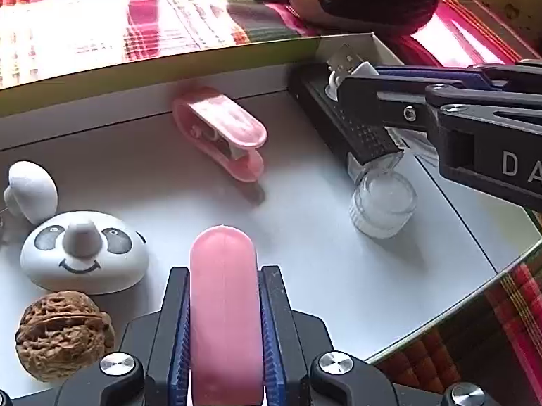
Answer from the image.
Operator: Give your best guess for how wide the pink clip @ (220,128) is. Measure in centimeters. Reply in plain English.
Robot: Looks like 2.6 cm.
Operator: From where this photo was taken, how far away is the pink clip @ (220,128), in centimeters? Reply in plain English.
Robot: 17.8 cm.
Operator: What is the maximum extent of the pink clip @ (220,128), in centimeters? Reply in plain English.
Robot: Maybe 4.7 cm.
Operator: How far is the pink clip @ (220,128) located from the brown bumpy walnut @ (64,335), in centimeters? Reply in plain English.
Robot: 10.2 cm
